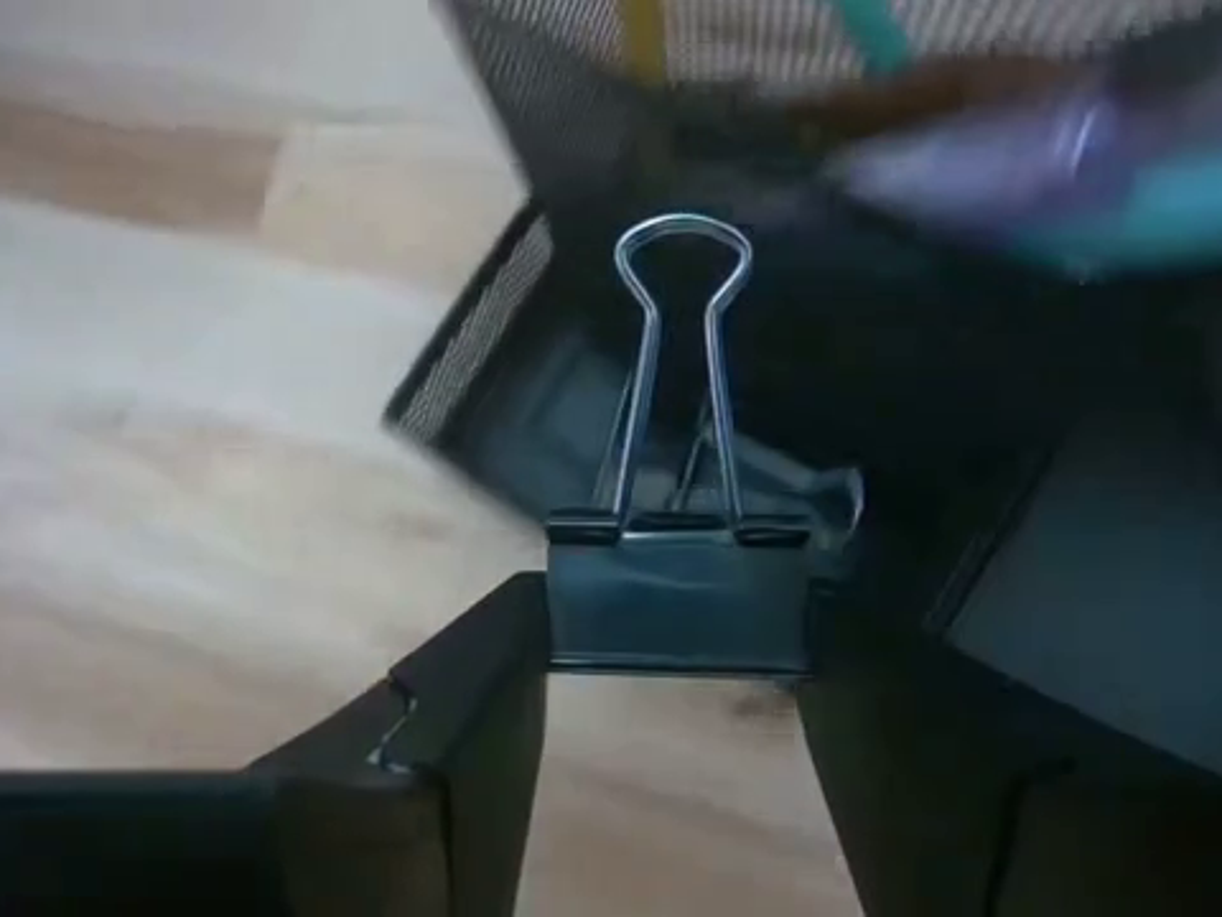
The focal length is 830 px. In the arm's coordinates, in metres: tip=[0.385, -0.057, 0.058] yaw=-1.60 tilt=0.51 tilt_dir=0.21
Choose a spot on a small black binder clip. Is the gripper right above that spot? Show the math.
Small black binder clip: at (678, 587)
Going straight down, the gripper lands at: (672, 602)
Error right in the picture ~ 0.001 m
Error up in the picture ~ 0.002 m
Picture right, in the arm's axes = (cos(yaw), sin(yaw)) = (cos(-1.60), sin(-1.60)) = (-0.029, -1.000)
Picture up, in the arm's axes = (-sin(yaw), cos(yaw)) = (1.000, -0.029)
Move = error right * picture right + error up * picture up = 0.001 * (-0.029, -1.000) + 0.002 * (1.000, -0.029) = (0.002, -0.001) m
Goal = tip + move = (0.385, -0.057) + (0.002, -0.001) = (0.387, -0.058) m
Distance to move = sqrt(0.002**2 + (-0.001)**2) = 0.002 m
Lined up (within 0.02 m)? 0.002 < 0.02, so yes
